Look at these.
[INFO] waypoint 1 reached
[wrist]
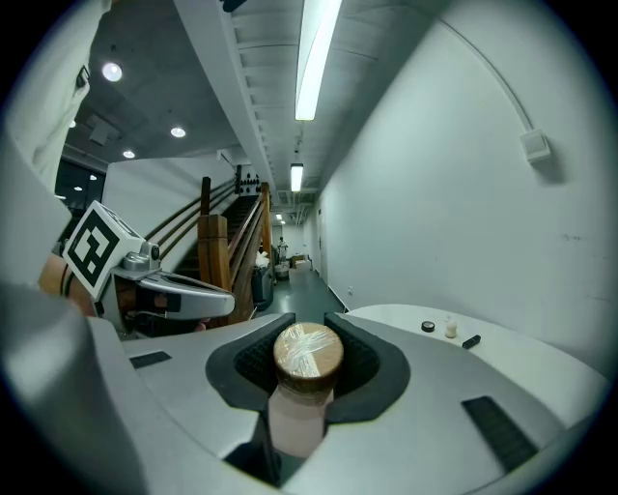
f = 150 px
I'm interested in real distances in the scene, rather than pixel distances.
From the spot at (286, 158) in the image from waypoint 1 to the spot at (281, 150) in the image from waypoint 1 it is 0.3 m.
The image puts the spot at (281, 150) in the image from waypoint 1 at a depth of 2.3 m.
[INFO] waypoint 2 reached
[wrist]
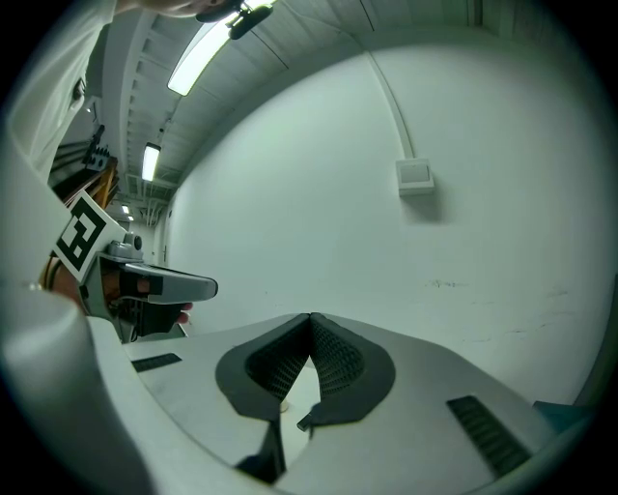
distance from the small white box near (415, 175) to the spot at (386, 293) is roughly 0.3 m
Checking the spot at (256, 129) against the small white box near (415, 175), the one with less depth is the small white box near (415, 175).
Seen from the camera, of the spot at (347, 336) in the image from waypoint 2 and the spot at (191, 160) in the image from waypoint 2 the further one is the spot at (191, 160) in the image from waypoint 2.
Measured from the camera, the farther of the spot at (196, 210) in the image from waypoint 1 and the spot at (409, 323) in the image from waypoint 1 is the spot at (196, 210) in the image from waypoint 1.
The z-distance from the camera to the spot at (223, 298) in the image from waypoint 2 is 0.8 m.
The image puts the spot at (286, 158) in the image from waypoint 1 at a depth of 2.5 m.
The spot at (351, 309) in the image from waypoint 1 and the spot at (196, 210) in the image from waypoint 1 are 3.6 m apart.
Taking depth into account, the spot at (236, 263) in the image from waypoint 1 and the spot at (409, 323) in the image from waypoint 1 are 1.4 m apart.
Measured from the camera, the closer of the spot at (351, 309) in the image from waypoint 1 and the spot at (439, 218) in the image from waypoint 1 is the spot at (439, 218) in the image from waypoint 1.
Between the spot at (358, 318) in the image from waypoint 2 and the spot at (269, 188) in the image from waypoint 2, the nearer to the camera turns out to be the spot at (358, 318) in the image from waypoint 2.
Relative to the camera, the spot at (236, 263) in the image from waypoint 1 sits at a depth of 1.3 m.
